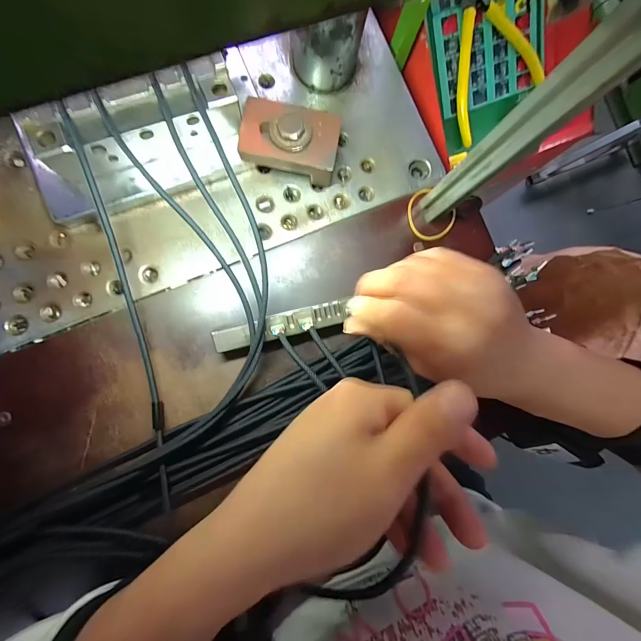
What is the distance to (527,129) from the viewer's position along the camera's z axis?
163mm

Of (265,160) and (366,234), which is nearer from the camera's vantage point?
(265,160)

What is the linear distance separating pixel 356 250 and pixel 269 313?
0.303 ft

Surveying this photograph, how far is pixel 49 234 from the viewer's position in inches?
9.07

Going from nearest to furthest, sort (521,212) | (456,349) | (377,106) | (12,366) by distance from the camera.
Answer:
1. (456,349)
2. (12,366)
3. (377,106)
4. (521,212)

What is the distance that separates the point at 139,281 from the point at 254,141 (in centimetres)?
14.1

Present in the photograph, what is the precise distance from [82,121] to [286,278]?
0.166 m

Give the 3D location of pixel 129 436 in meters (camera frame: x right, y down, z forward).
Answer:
(-0.146, 0.088, 0.227)

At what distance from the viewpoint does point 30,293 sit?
227mm

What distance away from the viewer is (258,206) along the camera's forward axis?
0.254 meters

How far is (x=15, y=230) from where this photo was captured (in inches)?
8.93

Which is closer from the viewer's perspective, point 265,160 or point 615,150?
point 265,160

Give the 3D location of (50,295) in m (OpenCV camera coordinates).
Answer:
(-0.207, -0.019, 0.228)

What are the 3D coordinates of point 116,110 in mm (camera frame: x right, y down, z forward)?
(-134, -138, 195)

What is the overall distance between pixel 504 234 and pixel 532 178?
0.253 m

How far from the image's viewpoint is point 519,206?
1288 mm

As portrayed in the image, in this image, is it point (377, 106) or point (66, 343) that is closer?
point (66, 343)

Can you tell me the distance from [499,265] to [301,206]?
18.2 centimetres

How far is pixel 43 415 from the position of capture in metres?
0.222

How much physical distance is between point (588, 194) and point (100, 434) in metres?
1.833

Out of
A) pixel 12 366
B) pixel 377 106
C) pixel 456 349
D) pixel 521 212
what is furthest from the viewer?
pixel 521 212

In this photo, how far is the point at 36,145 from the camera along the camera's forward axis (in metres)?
0.190

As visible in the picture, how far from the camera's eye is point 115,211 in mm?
235
